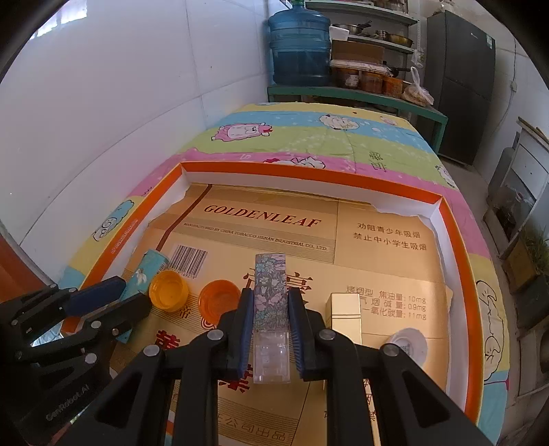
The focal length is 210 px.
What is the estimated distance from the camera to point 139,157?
0.27 meters

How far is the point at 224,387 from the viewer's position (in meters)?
0.10

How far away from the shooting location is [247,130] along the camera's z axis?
1.206ft

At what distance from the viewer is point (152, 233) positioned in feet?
0.60

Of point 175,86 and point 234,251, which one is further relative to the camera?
point 175,86

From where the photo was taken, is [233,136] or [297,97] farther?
[297,97]

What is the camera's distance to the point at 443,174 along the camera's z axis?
0.25 meters

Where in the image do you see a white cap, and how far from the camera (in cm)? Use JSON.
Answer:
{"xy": [408, 343], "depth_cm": 10.1}

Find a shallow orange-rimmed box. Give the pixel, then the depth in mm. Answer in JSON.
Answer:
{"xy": [309, 173], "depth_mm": 197}

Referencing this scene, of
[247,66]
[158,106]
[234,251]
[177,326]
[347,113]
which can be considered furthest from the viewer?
[247,66]

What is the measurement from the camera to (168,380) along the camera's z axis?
62 millimetres

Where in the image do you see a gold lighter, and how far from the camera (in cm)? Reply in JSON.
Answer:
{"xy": [343, 317], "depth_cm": 11.0}

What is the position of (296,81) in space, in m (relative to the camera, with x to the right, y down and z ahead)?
(0.101, -0.672, 0.704)

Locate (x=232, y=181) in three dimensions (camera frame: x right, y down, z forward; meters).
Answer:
(-0.045, -0.066, 0.227)

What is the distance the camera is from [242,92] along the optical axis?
548 mm

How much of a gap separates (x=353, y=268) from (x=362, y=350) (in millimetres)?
85

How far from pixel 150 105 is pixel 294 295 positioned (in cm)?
36.4

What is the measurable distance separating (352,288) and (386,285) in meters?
0.03

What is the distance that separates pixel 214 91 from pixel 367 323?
1.819 ft

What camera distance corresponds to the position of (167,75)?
0.857 feet
